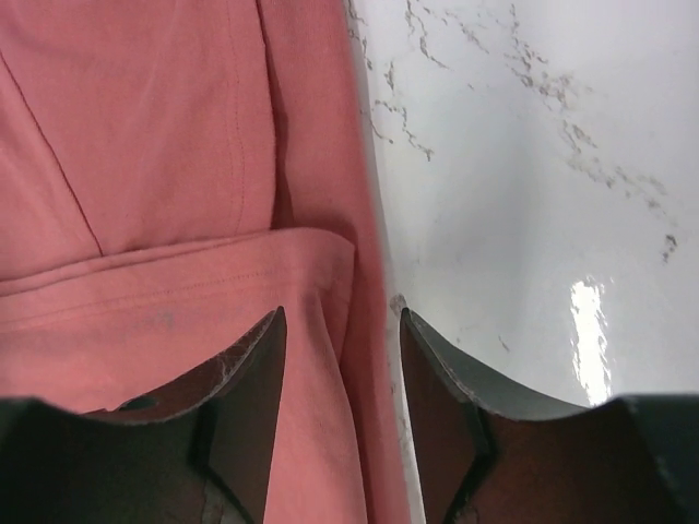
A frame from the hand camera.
Distance of the spot at (212, 168) from camera < 29 centimeters? Yes
How far is the spot at (652, 332) from me, looking through this camera? 14.2 centimeters
Depth reading at the spot at (22, 115)? 22.7 centimeters
